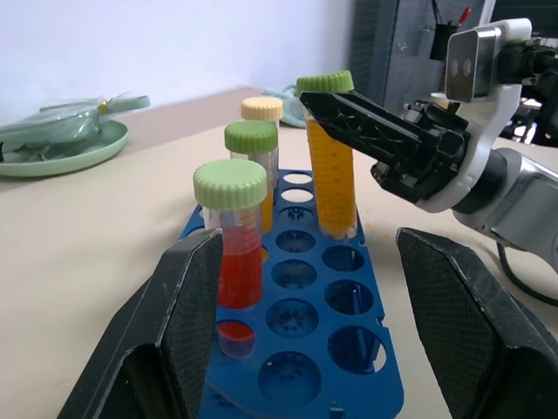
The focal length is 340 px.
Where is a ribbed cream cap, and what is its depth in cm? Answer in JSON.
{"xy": [262, 108], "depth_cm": 26.4}
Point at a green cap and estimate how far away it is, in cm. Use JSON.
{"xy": [227, 185], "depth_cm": 15.2}
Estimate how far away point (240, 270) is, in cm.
17.3
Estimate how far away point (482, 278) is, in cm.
6.8
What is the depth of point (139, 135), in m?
0.55
